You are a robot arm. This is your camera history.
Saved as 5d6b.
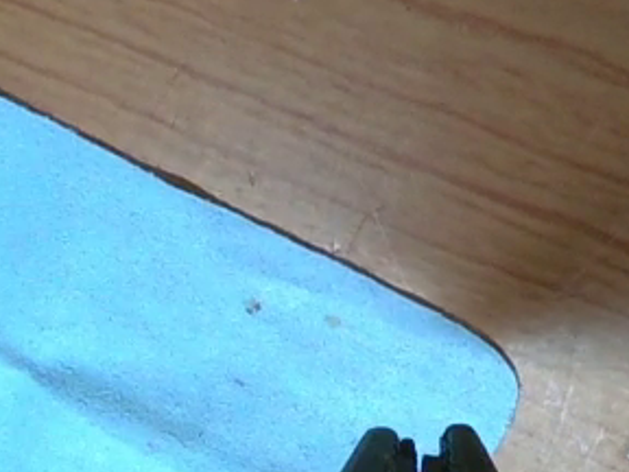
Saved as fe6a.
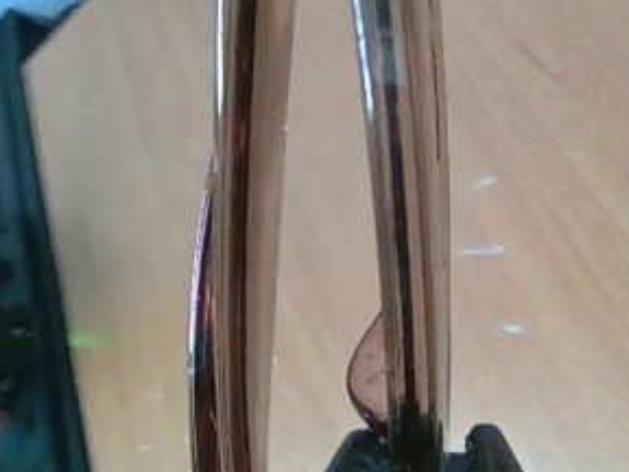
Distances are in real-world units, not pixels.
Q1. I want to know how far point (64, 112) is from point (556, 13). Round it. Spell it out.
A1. Thirty-eight centimetres

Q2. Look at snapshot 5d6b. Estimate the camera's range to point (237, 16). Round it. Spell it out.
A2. Eleven centimetres

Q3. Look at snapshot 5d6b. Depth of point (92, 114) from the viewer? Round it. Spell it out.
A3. Twelve centimetres

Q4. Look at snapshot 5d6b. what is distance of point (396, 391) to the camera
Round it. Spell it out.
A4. Twelve centimetres

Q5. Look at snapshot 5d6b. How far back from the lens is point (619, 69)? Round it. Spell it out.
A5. Nine centimetres

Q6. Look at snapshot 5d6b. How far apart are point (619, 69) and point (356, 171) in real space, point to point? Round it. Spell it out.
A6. Three centimetres

